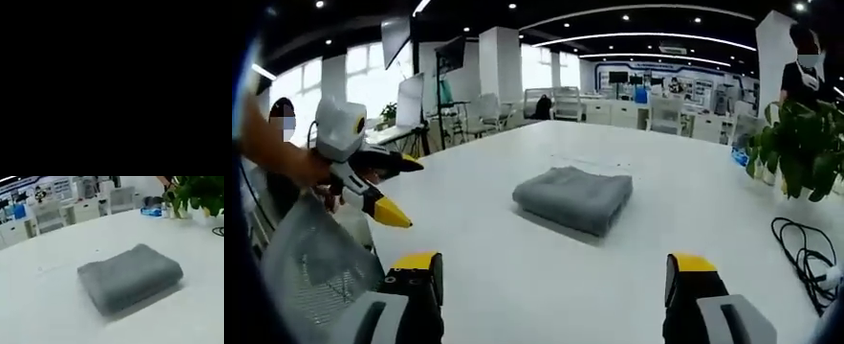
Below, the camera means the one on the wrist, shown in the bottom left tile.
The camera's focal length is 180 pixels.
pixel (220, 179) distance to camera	60 centimeters
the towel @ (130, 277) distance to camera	33 centimeters
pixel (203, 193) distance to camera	65 centimeters
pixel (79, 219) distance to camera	281 centimeters
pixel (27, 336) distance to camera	28 centimeters
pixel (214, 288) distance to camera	32 centimeters
